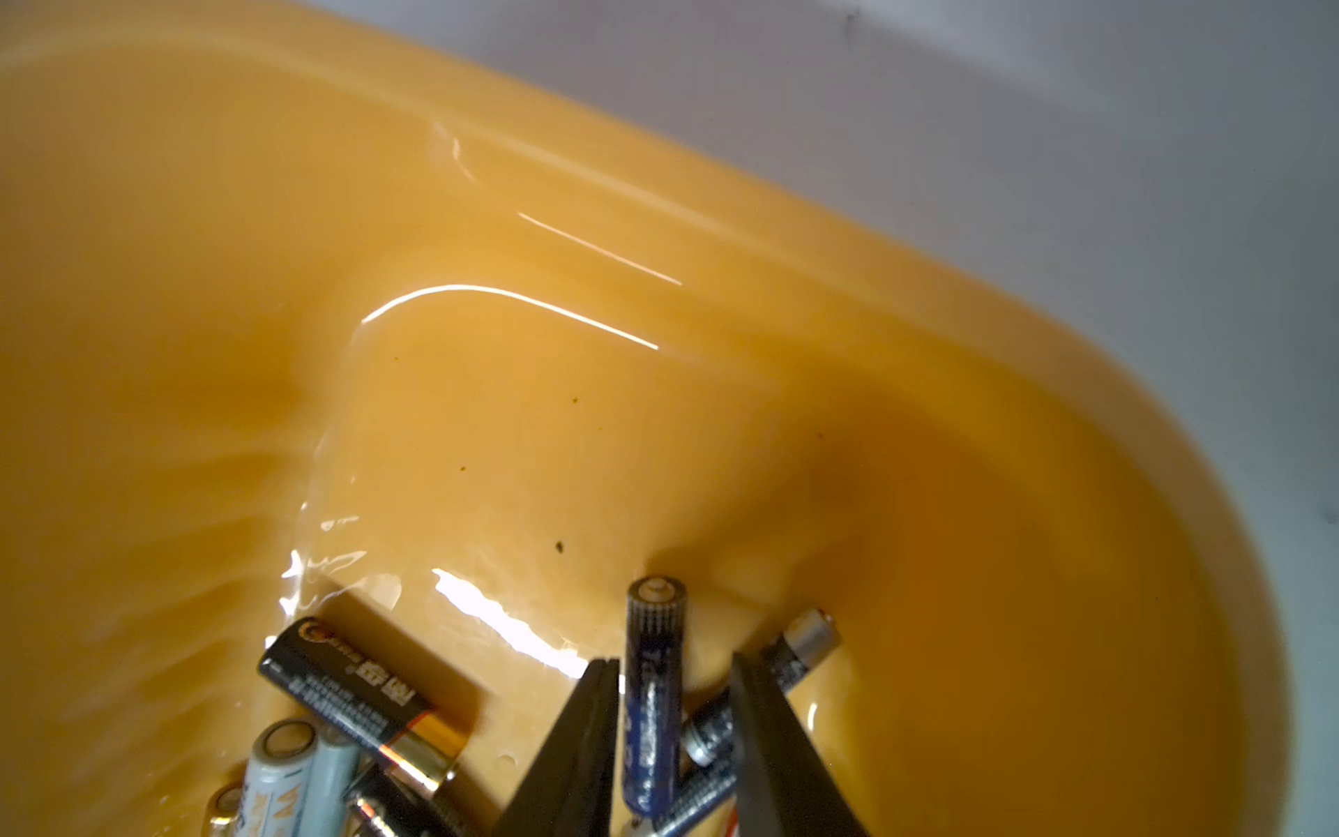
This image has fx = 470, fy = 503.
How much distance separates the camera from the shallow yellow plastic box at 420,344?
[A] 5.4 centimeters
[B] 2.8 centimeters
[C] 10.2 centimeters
C
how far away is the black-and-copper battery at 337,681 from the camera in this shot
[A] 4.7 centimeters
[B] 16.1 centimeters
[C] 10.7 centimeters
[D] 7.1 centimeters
C
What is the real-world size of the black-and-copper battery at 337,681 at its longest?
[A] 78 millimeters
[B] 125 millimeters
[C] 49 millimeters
C
